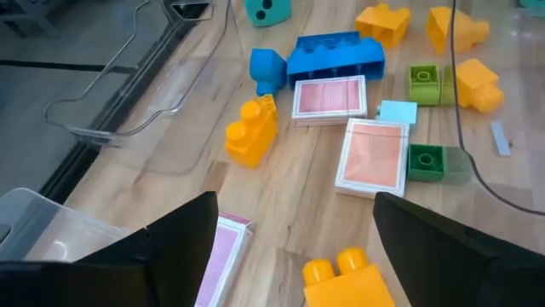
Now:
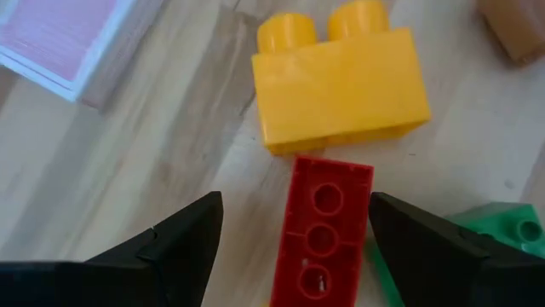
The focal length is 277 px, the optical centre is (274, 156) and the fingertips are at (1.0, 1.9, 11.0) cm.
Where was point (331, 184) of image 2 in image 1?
out of view
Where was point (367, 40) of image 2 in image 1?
[356, 274]
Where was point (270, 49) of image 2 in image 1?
[310, 282]
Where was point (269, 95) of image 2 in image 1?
out of view
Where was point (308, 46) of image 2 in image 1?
[328, 280]
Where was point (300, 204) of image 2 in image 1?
out of view
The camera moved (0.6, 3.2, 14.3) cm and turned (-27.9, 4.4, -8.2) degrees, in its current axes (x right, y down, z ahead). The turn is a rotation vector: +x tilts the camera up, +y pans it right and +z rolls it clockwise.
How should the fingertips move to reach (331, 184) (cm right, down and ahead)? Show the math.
Match in image 1: out of view, so can't triangulate
Estimated depth ≈ 10.8 cm
Right of the camera = (x − centre x) × depth / focal length = (331 − 274) × 10.8 / 277 = 2.2 cm
Down from the camera = (y − centre y) × depth / focal length = (184 − 156) × 10.8 / 277 = 1.1 cm
Offset = (right, down, depth) − fingertips = (2.2, 1.1, 10.8) − (1.0, 1.9, 11.0) = (1.2, -0.8, -0.2) cm
If I closed now, would that point be between the fingertips? yes
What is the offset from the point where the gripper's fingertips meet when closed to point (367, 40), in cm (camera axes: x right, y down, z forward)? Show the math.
Match in image 1: (356, 274)
Lens distortion: small
Without the rotation = (356, 274) rotated by (27.9, -4.4, 8.2) degrees = (321, 140)
Parallax in y = 140 − 40 = 100 px
Pixels from centre = 140 − 156 = -16 px
Depth = (focal length × move down − pixels from centre × move ahead) / parallax = (277 × 3.2 − (-16) × 14.3) / 100 = (886.4 − (-228.8)) / 100 = 1115.2 / 100 = 11.2 cm
Right of the camera = (x − centre x) × depth / focal length = (367 − 274) × 11.2 / 277 = 3.8 cm
Down from the camera = (y − centre y) × depth / focal length = (40 − 156) × 11.2 / 277 = -4.7 cm
Offset = (right, down, depth) − fingertips = (3.8, -4.7, 11.2) − (1.0, 1.9, 11.0) = (2.8, -6.6, 0.2) cm
If I closed now, would that point be between the fingertips? no
